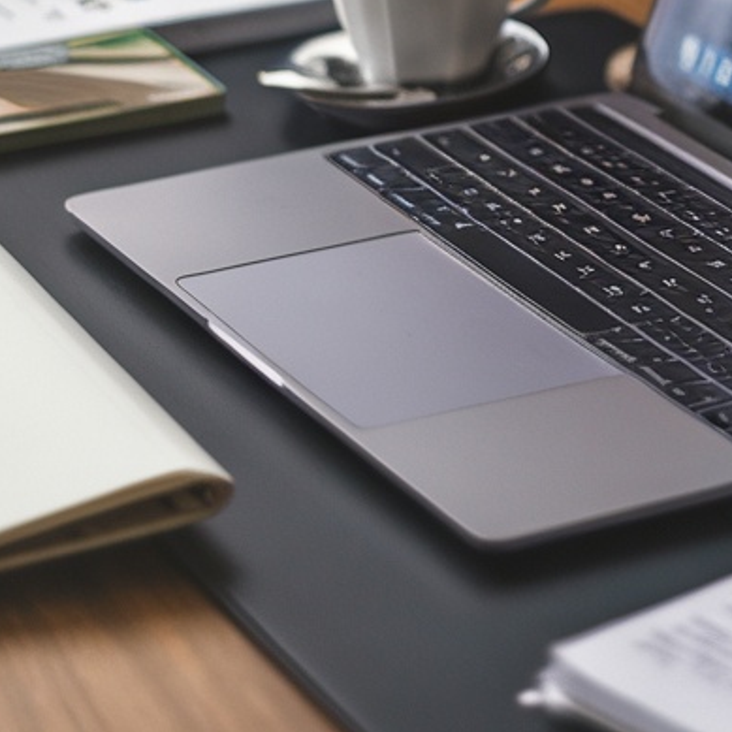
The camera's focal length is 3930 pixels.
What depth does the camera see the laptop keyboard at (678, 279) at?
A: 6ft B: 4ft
B
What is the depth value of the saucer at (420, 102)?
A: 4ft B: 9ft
A
